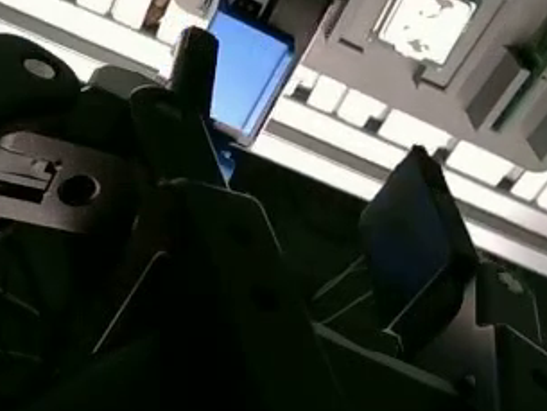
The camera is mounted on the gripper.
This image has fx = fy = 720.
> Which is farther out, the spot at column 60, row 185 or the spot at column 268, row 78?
the spot at column 268, row 78
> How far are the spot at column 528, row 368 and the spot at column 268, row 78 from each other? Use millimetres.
97 millimeters
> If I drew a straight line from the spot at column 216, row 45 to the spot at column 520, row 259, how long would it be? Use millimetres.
302 millimeters
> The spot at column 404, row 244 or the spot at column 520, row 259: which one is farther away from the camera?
the spot at column 520, row 259
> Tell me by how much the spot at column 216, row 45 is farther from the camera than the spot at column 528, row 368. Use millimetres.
45 millimeters
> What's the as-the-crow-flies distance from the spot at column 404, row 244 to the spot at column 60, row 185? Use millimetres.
66 millimeters
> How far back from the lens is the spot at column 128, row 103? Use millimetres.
113 millimeters
